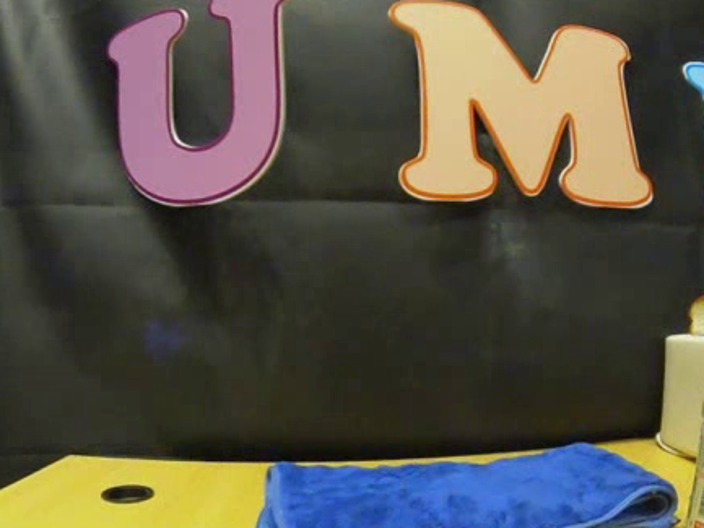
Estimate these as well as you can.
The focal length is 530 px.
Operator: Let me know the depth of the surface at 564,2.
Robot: 64.9 cm.
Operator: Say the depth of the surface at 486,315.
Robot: 57.7 cm.
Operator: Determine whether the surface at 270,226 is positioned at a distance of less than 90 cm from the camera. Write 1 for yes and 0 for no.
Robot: 1
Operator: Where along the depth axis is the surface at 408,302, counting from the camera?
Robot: 57.5 cm.
